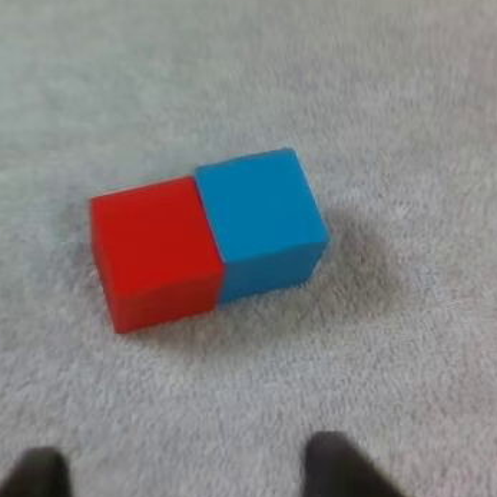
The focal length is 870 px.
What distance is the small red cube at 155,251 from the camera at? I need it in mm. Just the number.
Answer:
278
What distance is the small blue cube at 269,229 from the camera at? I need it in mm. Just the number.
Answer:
282
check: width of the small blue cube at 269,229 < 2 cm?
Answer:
No.
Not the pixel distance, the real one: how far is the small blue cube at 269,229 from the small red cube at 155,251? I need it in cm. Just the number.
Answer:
3.8
